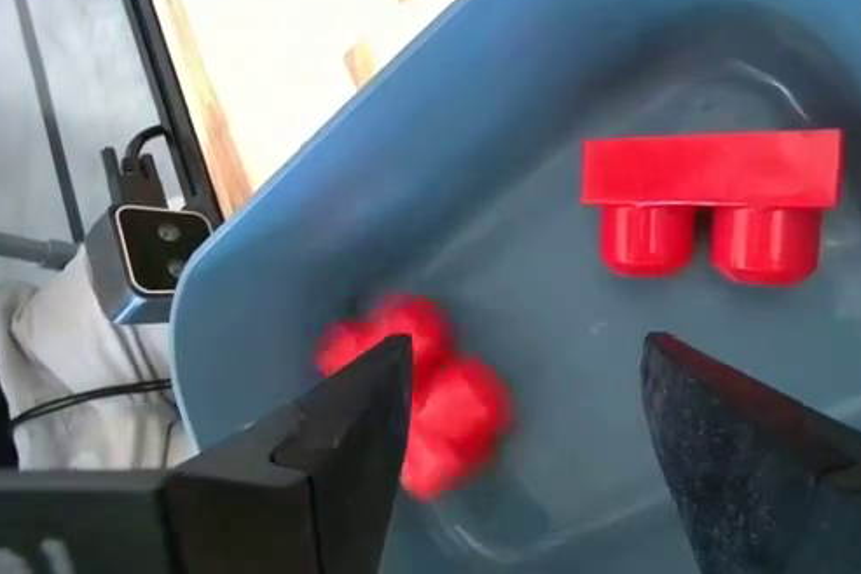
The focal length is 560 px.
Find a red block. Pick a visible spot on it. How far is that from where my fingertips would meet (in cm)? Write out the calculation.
Where the fingertips would meet: at (530, 358), depth ≈ 10.9 cm
Red block: at (760, 175), depth ≈ 13.6 cm
Ahead = object depth − fingertip depth = 13.6 − 10.9 = 2.7 cm
Right of the fingertips ≈ 5.9 cm
Down from the fingertips ≈ -4.0 cm
Total distance = √(ahead² + right² + down²) = √(2.7² + 5.9² + (-4.0)²) = 7.6 cm
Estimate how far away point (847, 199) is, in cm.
15.5
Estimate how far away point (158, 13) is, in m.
0.318
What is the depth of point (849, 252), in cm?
15.5
